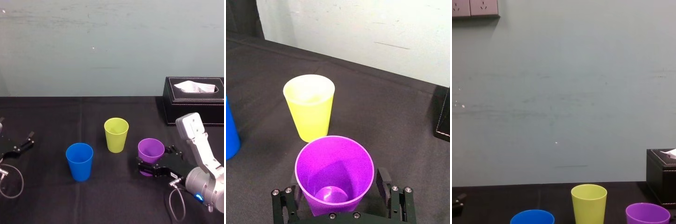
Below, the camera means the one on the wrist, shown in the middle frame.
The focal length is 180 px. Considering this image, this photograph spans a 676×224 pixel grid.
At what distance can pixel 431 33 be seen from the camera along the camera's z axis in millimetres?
565

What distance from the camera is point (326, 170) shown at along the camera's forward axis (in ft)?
0.60

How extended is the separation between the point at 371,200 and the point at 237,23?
879 mm

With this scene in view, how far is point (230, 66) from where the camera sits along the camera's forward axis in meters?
0.43

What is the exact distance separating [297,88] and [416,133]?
0.630ft

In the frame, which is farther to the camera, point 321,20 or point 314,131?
point 321,20

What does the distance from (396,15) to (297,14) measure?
1.348 feet

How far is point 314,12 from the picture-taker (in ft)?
2.35

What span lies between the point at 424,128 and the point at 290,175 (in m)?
0.22

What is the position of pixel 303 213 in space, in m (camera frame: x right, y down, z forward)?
(-0.037, 0.111, 0.195)

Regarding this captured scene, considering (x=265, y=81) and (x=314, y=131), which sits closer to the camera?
(x=314, y=131)

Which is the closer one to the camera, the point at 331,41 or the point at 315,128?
the point at 315,128

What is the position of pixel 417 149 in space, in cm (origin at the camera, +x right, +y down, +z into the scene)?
(11.2, 5.4, 26.5)

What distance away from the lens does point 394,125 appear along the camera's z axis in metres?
0.30

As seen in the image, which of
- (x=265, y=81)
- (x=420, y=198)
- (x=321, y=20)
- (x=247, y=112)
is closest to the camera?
(x=420, y=198)

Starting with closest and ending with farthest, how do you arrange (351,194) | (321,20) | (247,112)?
(351,194) < (247,112) < (321,20)

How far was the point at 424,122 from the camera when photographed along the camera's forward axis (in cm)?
30.5

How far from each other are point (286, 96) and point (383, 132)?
0.519ft

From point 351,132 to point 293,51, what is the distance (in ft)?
1.03

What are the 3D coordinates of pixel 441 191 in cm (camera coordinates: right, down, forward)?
(12.3, 9.4, 22.1)

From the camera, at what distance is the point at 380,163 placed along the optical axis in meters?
0.25

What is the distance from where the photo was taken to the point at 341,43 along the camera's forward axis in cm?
73.7

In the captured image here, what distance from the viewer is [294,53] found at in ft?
1.58
